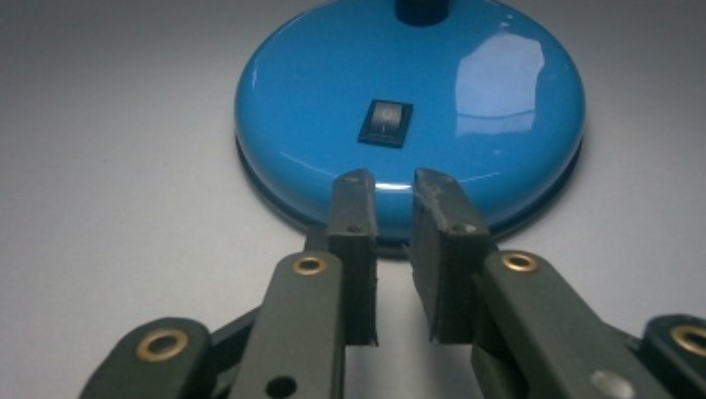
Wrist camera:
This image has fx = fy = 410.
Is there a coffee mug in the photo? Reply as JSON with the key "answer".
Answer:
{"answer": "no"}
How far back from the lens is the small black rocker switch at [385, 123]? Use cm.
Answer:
13.8
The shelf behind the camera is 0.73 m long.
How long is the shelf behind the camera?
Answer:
0.73 m
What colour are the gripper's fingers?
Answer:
Dark grey
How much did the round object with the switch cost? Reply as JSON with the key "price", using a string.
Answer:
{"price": "can't tell from the photo"}
